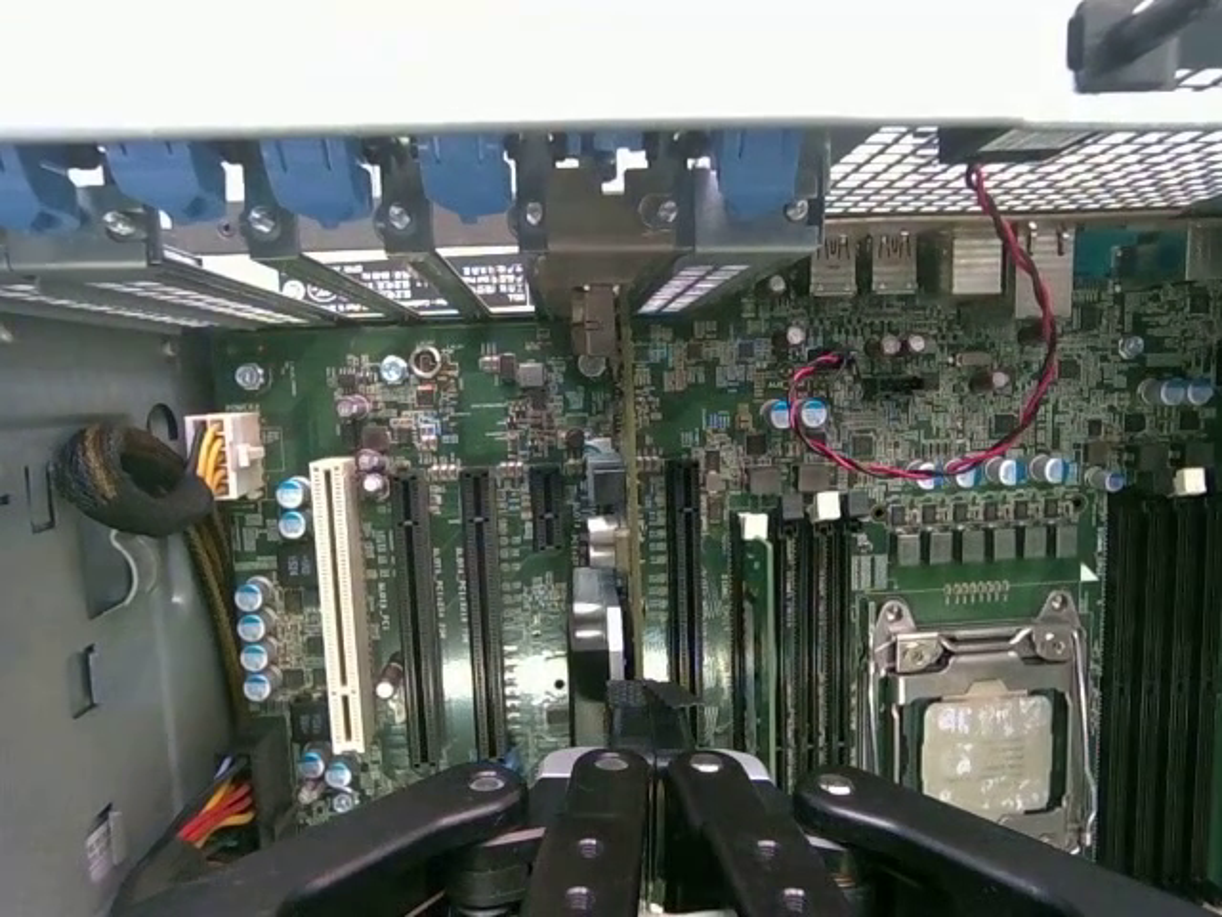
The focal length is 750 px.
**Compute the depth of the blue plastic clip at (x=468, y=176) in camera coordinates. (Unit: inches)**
Roughly 4.0 inches.

